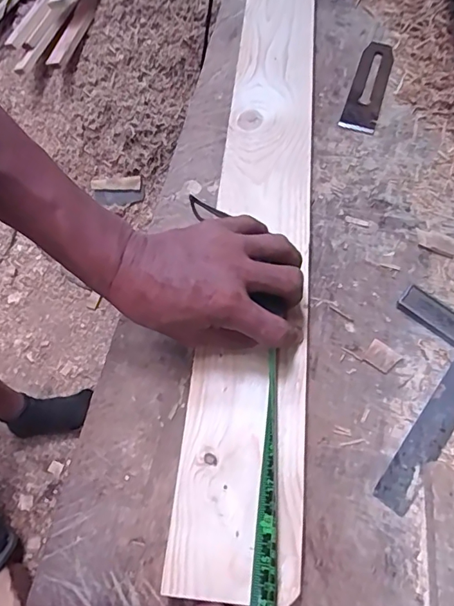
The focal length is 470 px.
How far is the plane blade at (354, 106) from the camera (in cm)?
61.3
